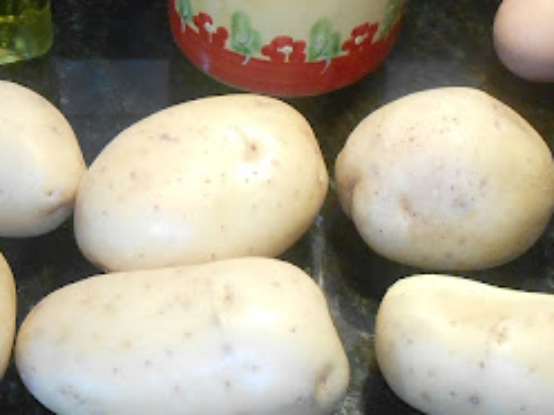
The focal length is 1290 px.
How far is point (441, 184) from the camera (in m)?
0.447
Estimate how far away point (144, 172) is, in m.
0.446
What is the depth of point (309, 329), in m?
0.414
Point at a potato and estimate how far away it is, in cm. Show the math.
Pixel: (186, 355)
Edges: (16, 355), (342, 355)
Size in the image = 342 − 16 = 326 px
Real size ≈ 10.6 cm
Distance = focal length × real size / size in the image = 1290 × 10.6 / 326 = 41.9 cm
